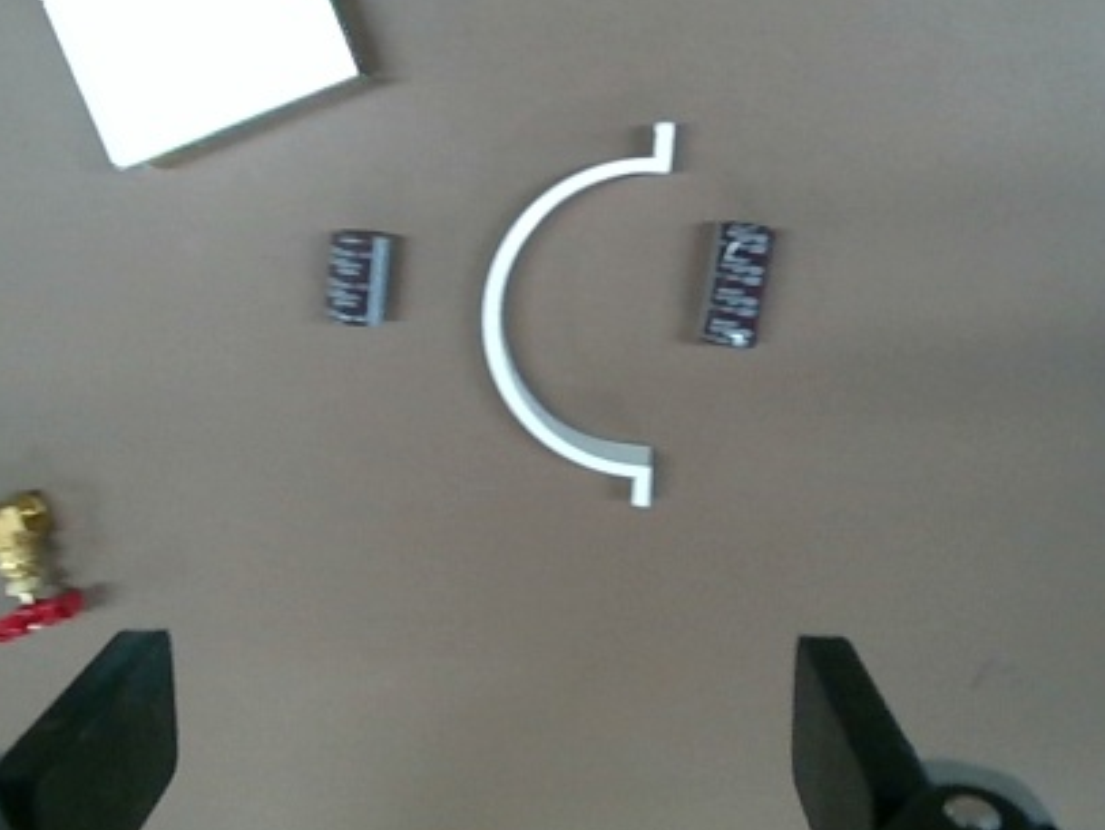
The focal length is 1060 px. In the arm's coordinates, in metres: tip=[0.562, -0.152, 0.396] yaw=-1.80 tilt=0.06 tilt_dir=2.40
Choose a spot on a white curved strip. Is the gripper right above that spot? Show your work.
White curved strip: pixel (611, 458)
Spot straight below the gripper: (552, 309)
Error right in the picture ≈ 0.030 m
Error up in the picture ≈ -0.078 m
Picture right, in the arm's axes = (cos(yaw), sin(yaw)) = (cos(-1.80), sin(-1.80)) = (-0.227, -0.974)
Picture up, in the arm's axes = (-sin(yaw), cos(yaw)) = (0.974, -0.227)
Move = error right * picture right + error up * picture up = 0.030 * (-0.227, -0.974) + (-0.078) * (0.974, -0.227) = (-0.083, -0.012) m
Target = tip + move = (0.562, -0.152) + (-0.083, -0.012) = (0.479, -0.164) m
Length of the move = sqrt((-0.083)^2 + (-0.012)^2) = 0.084 m
Lined up (within 0.02 m)? 0.084 >= 0.02, so no
